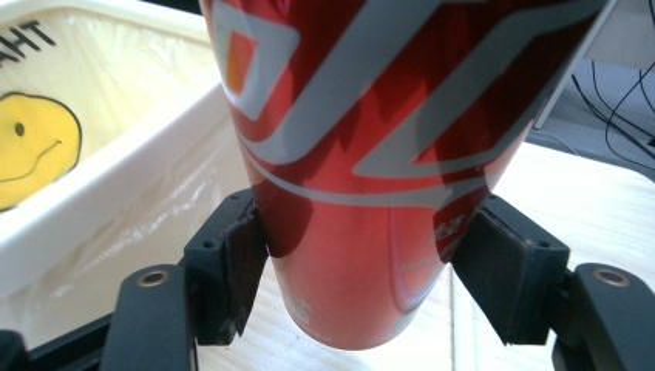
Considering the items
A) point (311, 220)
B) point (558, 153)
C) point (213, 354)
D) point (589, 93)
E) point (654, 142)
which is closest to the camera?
point (311, 220)

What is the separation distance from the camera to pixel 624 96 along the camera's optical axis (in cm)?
165.6

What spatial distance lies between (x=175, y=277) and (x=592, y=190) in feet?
1.223

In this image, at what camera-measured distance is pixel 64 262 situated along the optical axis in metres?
0.099

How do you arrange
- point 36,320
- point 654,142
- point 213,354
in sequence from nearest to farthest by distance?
point 36,320
point 213,354
point 654,142

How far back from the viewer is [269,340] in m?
0.209

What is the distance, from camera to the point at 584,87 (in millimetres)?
1733

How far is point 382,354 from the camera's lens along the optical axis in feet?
0.675

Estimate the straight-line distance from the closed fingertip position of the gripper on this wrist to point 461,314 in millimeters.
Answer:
157

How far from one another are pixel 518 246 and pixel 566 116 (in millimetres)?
1862

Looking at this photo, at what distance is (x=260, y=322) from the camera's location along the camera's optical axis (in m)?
0.217

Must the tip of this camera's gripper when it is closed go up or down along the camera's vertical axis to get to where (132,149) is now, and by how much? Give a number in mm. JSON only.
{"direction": "up", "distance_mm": 20}

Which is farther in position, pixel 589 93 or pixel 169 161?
pixel 589 93

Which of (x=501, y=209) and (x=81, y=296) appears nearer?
(x=501, y=209)

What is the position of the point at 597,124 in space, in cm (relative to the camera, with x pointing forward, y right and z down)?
(151.9, 123.8, -28.5)

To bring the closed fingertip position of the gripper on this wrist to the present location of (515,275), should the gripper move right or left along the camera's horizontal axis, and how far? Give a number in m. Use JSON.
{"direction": "right", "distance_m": 0.031}

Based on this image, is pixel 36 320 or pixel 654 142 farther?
pixel 654 142

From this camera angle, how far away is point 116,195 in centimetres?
10.7

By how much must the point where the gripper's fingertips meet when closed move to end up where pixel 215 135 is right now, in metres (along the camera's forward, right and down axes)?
(0.033, -0.057, -0.031)

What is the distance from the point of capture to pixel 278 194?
6.6 cm

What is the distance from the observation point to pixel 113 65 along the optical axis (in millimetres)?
221

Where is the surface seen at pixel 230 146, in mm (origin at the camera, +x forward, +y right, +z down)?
(160, -46, -19)

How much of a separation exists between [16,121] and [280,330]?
207 mm

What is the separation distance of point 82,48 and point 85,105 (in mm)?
40

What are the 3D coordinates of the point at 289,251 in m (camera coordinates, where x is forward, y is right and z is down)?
(0.079, -0.009, 0.015)

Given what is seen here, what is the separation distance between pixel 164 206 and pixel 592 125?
189.3 cm

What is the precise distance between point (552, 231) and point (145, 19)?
33.0 cm
